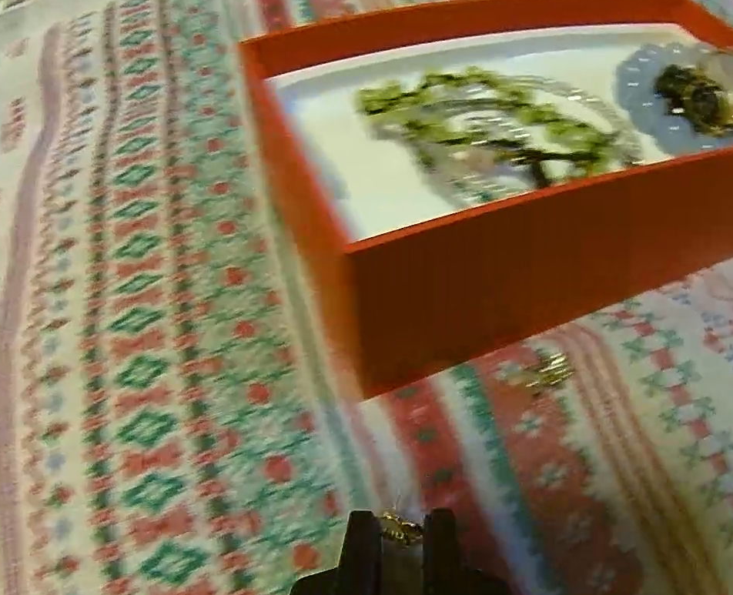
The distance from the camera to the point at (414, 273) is 111 millimetres.
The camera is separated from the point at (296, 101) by 157 millimetres.
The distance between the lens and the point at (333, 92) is 160 millimetres.
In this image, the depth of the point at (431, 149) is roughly 139 millimetres.
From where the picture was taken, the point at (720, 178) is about 126 millimetres away.
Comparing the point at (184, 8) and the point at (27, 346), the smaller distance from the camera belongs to the point at (27, 346).
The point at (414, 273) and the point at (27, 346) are 129 millimetres apart.
